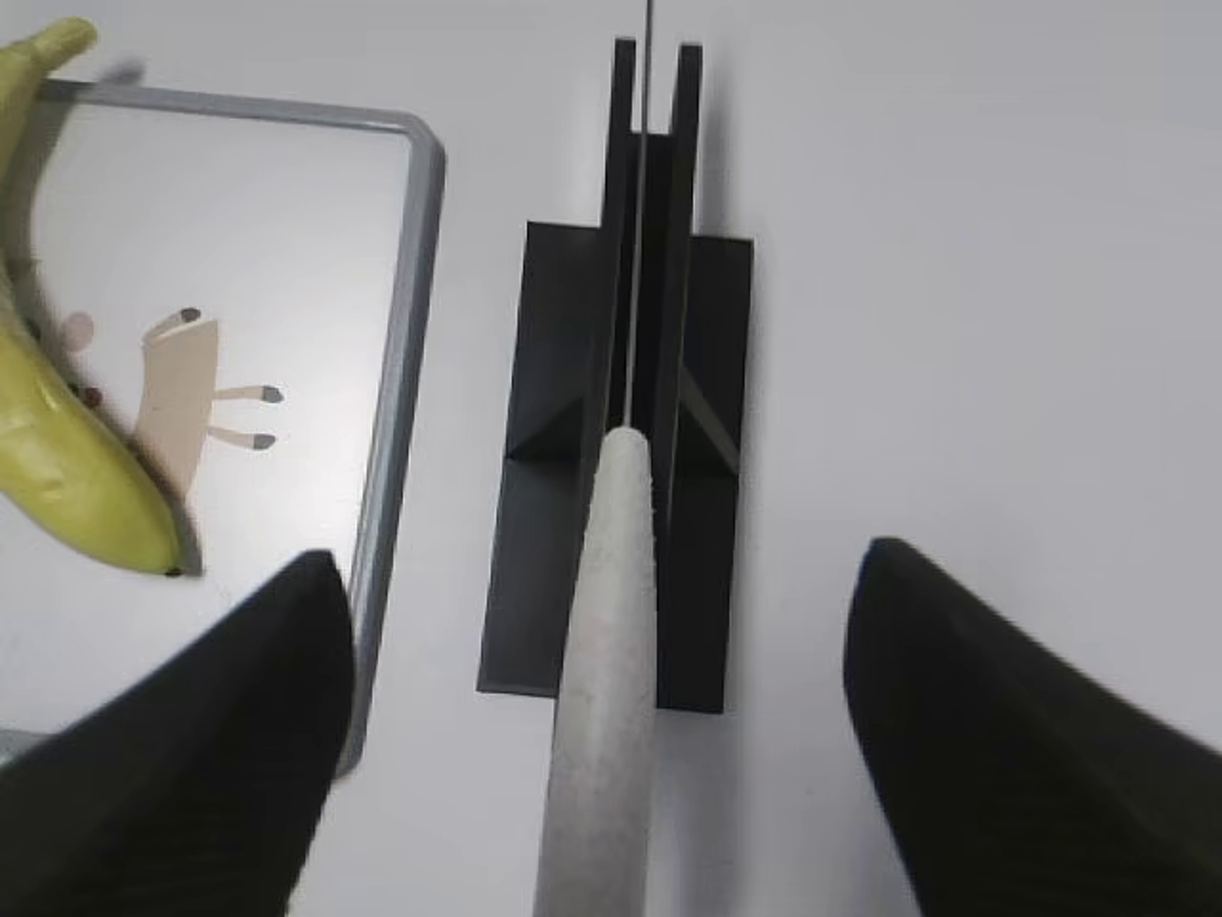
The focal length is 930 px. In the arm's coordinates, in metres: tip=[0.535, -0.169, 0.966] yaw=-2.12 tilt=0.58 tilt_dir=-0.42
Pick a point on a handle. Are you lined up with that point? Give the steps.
Handle: at (608, 652)
Where the gripper would land: (623, 604)
Offset right in the picture: about -0.002 m
Offset up in the picture: about -0.008 m
Picture right, in the arm's axes = (cos(yaw), sin(yaw)) = (cos(-2.12), sin(-2.12)) = (-0.522, -0.853)
Picture up, in the arm's axes = (-sin(yaw), cos(yaw)) = (0.853, -0.522)
Move = offset right * picture right + offset up * picture up = -0.002 * (-0.522, -0.853) + (-0.008) * (0.853, -0.522) = (-0.006, 0.006) m
Target = tip + move = (0.535, -0.169) + (-0.006, 0.006) = (0.529, -0.163) m
Length of the move = sqrt((-0.006)^2 + 0.006^2) = 0.008 m
Lined up (within 0.02 m)? 0.008 < 0.02, so yes
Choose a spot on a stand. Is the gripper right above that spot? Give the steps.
Stand: at (613, 383)
Where the gripper would land: (623, 604)
Offset right in the picture: about -0.002 m
Offset up in the picture: about 0.043 m
Picture right, in the arm's axes = (cos(yaw), sin(yaw)) = (cos(-2.12), sin(-2.12)) = (-0.522, -0.853)
Picture up, in the arm's axes = (-sin(yaw), cos(yaw)) = (0.853, -0.522)
Move = offset right * picture right + offset up * picture up = -0.002 * (-0.522, -0.853) + 0.043 * (0.853, -0.522) = (0.038, -0.021) m
Target = tip + move = (0.535, -0.169) + (0.038, -0.021) = (0.573, -0.190) m
Length of the move = sqrt(0.038^2 + (-0.021)^2) = 0.043 m
Lined up (within 0.02 m)? 0.043 >= 0.02, so no
